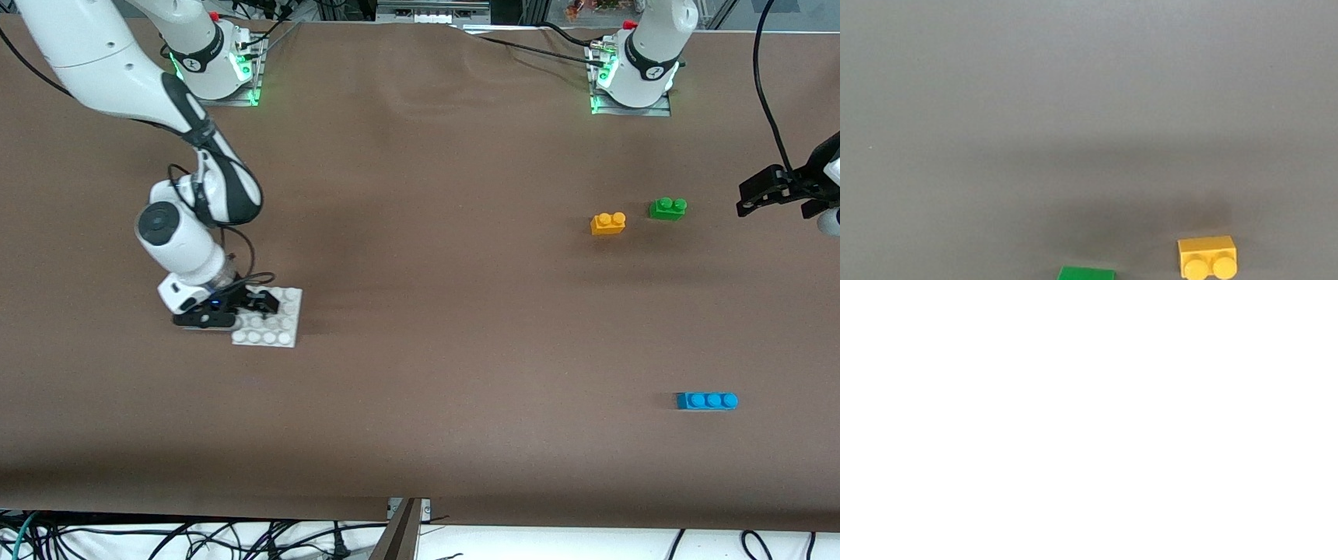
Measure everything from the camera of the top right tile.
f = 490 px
Where along the depth axis is the yellow block at (1207, 259), counting from the camera? Measure in mm. Roughly is fine. Say it as you would aloud.

five hundred forty-three millimetres

Next: overall length of the yellow block at (1207, 259). Measure in mm. Roughly is fine. Say it as you would aloud.

sixty-four millimetres

Let me know whether the yellow block at (1207, 259) exceeds 30 millimetres in width.

yep

